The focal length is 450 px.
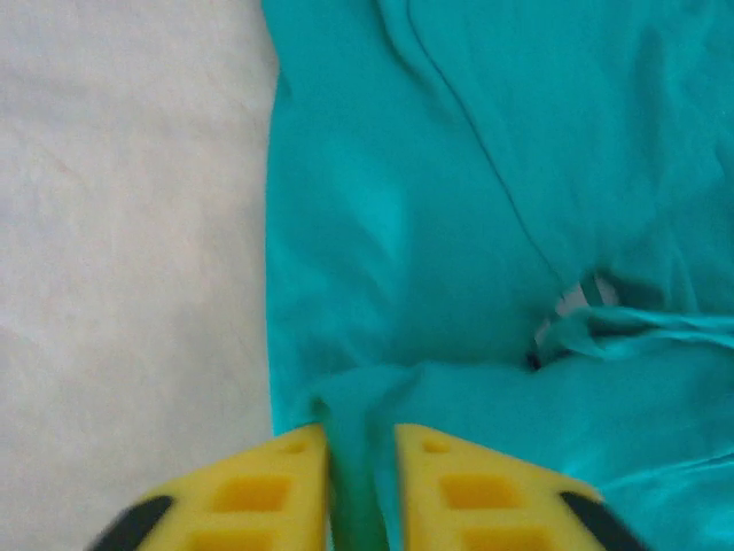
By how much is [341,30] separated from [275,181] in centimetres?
5.3

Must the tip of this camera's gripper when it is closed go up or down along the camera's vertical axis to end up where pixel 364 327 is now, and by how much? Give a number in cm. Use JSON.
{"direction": "up", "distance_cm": 1.9}

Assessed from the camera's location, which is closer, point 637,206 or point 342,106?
point 342,106

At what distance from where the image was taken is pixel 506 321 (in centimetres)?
15.9

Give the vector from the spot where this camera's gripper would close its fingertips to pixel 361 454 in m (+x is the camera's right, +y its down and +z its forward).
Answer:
(-0.001, -0.004, -0.013)

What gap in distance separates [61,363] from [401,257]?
11.4cm

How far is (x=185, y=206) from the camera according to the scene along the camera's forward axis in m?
0.146

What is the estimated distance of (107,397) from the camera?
0.145 metres

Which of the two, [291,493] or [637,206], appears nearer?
[291,493]

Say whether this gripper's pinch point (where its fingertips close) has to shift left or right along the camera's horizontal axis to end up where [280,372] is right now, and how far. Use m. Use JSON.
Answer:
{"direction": "left", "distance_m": 0.027}

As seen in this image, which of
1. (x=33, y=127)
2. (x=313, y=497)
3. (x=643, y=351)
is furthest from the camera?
(x=643, y=351)

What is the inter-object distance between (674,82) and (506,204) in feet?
0.265

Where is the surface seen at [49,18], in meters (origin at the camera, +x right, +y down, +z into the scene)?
(-0.092, -0.076, 0.132)

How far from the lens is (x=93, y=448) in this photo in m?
0.146

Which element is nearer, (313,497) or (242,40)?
(313,497)

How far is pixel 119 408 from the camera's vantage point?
146 millimetres

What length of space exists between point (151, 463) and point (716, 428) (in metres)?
0.192

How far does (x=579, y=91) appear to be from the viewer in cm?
16.0

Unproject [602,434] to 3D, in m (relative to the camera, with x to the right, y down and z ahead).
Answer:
(0.078, 0.051, 0.144)

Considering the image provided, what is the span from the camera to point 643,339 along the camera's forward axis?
153 millimetres

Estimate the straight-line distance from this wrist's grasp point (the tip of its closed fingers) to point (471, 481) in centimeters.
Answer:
2.8

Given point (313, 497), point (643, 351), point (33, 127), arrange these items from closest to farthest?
point (313, 497), point (33, 127), point (643, 351)

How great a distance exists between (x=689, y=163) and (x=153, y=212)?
7.52 inches

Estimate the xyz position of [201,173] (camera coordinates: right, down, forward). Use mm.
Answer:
(-52, -34, 146)

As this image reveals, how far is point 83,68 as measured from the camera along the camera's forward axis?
0.443 ft

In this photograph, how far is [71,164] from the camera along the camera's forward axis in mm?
137

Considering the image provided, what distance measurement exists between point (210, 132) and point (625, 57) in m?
0.150
